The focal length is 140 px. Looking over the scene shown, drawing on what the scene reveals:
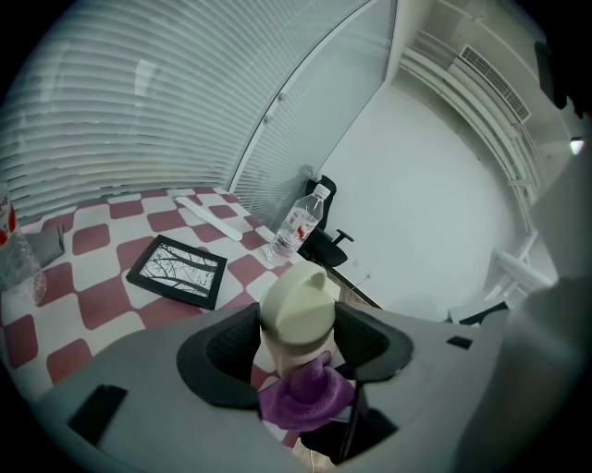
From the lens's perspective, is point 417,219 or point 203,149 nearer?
point 203,149

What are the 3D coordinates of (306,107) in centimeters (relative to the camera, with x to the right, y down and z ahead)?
(4.9, -66.7, 57.6)

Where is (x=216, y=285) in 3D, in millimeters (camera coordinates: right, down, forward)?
(-144, 91, 223)

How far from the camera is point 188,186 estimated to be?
16.03 inches

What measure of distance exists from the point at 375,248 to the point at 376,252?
5.2 cm

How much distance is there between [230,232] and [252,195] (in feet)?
1.644

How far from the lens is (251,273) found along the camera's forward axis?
0.990 feet

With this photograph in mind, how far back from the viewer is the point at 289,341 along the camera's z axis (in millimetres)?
94

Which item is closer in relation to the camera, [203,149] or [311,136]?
[203,149]

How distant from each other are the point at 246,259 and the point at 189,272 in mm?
138

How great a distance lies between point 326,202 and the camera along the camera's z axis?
5.207ft

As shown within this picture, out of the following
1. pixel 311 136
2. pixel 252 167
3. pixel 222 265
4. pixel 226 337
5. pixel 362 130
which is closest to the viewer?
pixel 226 337

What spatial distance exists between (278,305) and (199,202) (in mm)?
434

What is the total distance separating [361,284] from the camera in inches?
70.99

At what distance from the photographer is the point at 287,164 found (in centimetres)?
86.9

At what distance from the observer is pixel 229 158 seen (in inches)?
19.08

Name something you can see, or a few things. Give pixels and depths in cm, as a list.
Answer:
- cream drink container [298,301]: 9.9 cm

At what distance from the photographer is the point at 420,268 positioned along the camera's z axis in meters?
1.441
